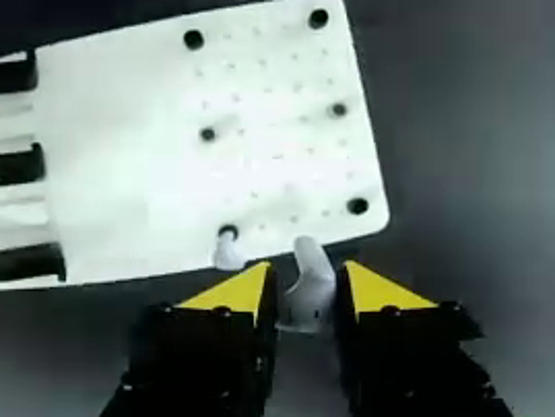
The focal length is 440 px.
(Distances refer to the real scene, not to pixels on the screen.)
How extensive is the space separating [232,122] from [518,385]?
0.301 m

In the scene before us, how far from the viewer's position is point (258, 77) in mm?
263

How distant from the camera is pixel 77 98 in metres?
0.258

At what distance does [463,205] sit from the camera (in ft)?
0.927

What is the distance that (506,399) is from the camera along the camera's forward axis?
0.300 m

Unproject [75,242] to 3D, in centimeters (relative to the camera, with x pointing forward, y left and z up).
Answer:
(26.6, 13.2, -2.8)

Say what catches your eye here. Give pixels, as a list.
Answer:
- small pale earbud [308,273]

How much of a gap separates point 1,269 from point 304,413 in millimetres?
224

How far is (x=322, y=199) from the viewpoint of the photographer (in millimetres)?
271

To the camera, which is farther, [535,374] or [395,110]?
[535,374]

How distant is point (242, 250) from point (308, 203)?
51mm

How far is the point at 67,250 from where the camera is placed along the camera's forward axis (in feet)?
0.876

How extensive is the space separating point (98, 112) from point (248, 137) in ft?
0.326

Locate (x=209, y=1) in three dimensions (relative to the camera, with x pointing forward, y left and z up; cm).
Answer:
(26.3, 4.8, 13.4)

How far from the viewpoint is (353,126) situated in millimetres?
268

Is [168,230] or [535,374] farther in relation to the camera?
[535,374]

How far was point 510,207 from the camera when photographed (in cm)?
28.5
